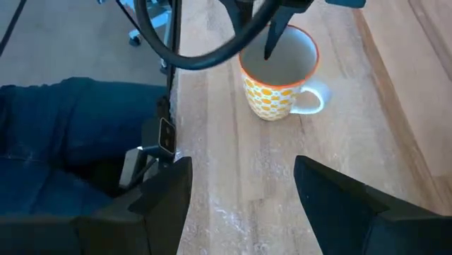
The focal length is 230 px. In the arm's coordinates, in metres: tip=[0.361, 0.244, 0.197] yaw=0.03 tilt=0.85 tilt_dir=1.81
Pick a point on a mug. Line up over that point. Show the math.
Mug: at (279, 71)
Going straight down, the gripper lands at: (270, 214)
Error right in the picture ~ 0.025 m
Error up in the picture ~ 0.145 m
Picture right, in the arm's axes = (cos(yaw), sin(yaw)) = (cos(0.03), sin(0.03)) = (1.000, 0.030)
Picture up, in the arm's axes = (-sin(yaw), cos(yaw)) = (-0.030, 1.000)
Move = error right * picture right + error up * picture up = 0.025 * (1.000, 0.030) + 0.145 * (-0.030, 1.000) = (0.021, 0.146) m
New position = tip + move = (0.361, 0.244) + (0.021, 0.146) = (0.382, 0.390) m
Distance to move = sqrt(0.021**2 + 0.146**2) = 0.148 m
Lined up already (within 0.02 m)? 0.148 >= 0.02, so no
